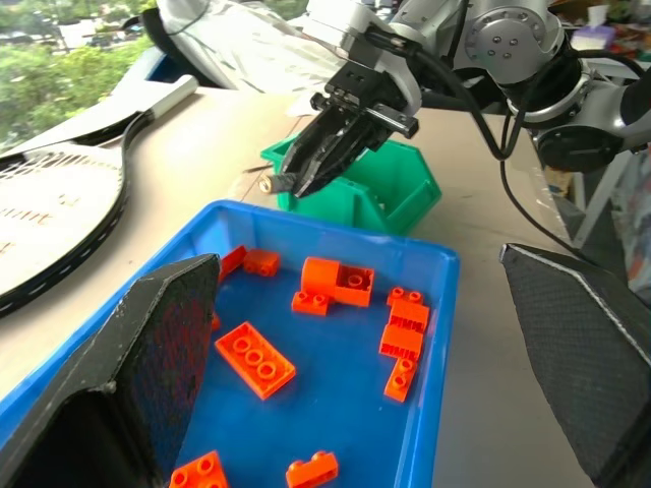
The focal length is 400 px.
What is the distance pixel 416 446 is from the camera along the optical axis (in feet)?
0.658

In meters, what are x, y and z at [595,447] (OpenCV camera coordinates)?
(0.045, 0.034, 0.067)

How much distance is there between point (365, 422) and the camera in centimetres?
26.4

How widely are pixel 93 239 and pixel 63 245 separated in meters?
0.031

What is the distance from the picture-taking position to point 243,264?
375 mm

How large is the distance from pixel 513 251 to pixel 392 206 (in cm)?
36.9

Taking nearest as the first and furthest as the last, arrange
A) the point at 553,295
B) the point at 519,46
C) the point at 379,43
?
the point at 553,295 < the point at 379,43 < the point at 519,46

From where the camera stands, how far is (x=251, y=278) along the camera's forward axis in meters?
0.368

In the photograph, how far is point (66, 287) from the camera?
36.7 centimetres

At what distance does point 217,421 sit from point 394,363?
13.0 cm

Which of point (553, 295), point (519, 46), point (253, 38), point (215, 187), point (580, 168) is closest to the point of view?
point (553, 295)

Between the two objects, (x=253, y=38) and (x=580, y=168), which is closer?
(x=580, y=168)

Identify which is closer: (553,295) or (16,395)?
(553,295)

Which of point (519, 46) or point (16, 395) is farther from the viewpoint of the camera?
point (519, 46)

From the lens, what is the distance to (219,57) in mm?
1005

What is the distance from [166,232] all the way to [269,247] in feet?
0.430

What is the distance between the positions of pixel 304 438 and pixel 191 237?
0.185m

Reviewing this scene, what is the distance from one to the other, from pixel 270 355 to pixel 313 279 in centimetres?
7.2

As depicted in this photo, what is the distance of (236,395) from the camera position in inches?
10.93

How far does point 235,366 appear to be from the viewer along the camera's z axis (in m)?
0.287

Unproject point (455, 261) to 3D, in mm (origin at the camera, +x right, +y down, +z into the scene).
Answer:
(97, 11, 305)

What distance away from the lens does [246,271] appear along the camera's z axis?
37.2 cm

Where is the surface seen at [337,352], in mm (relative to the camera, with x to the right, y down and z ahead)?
(8, 81, 306)
